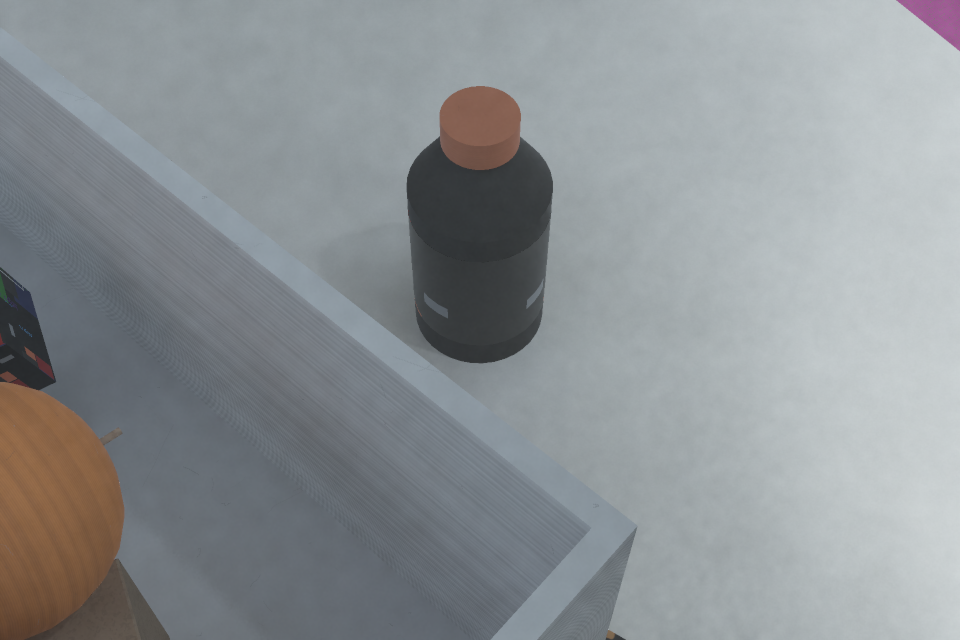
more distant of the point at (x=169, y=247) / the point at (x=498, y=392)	point at (x=498, y=392)
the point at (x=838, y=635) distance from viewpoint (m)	0.455
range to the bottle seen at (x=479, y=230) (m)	0.447
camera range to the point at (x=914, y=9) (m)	1.749
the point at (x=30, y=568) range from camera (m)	0.322
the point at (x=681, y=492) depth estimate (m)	0.488
